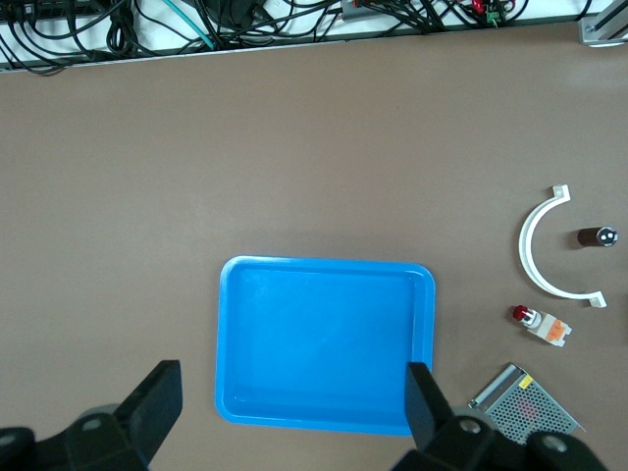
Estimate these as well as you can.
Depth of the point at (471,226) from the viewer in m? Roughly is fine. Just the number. 0.61
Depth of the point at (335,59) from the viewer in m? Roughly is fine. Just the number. 0.63
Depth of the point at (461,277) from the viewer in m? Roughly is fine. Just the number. 0.61
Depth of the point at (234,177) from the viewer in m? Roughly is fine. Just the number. 0.63
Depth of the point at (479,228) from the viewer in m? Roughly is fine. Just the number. 0.61
